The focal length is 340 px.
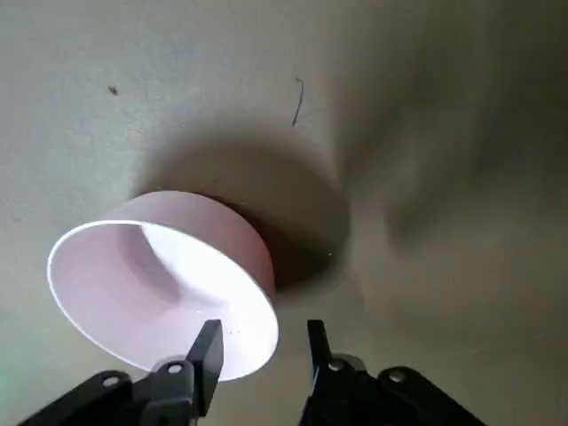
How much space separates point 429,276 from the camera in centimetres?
19.0

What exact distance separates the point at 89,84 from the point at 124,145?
31 millimetres

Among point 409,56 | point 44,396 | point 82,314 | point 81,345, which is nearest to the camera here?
point 409,56

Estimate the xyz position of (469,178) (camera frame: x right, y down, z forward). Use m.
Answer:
(0.083, -0.016, 0.154)

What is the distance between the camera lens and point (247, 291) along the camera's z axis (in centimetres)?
21.3

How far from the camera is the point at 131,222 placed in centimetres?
14.1

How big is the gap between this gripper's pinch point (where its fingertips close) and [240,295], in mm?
65

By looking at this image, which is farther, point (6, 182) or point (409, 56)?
point (6, 182)

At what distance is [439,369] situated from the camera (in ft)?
0.769

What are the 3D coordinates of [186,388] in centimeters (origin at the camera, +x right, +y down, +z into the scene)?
(-2.8, 4.9, 9.7)

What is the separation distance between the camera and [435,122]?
143 millimetres

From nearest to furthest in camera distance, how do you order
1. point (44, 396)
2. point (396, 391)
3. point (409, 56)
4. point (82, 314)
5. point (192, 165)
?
point (396, 391) < point (409, 56) < point (192, 165) < point (82, 314) < point (44, 396)

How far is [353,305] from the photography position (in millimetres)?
213

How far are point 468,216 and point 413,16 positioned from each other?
0.307 ft

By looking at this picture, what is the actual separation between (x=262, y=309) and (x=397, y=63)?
5.68 inches

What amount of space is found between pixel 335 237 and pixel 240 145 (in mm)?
70

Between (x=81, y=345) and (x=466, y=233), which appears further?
(x=81, y=345)

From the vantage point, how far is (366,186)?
0.165m

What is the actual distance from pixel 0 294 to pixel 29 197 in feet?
0.400

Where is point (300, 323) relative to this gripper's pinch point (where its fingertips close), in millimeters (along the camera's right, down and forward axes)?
(19, 19, 76)

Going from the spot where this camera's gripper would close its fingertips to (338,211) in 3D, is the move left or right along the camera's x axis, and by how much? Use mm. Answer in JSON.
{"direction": "right", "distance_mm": 36}

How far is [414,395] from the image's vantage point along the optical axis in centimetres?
9.2

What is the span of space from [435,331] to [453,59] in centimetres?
15.9

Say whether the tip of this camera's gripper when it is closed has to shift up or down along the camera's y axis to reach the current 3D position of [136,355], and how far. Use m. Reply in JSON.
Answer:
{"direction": "down", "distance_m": 0.032}

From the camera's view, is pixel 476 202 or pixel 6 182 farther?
pixel 6 182

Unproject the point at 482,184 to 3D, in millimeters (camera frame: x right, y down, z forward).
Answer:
(89, -14, 155)

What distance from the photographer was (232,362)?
200 millimetres
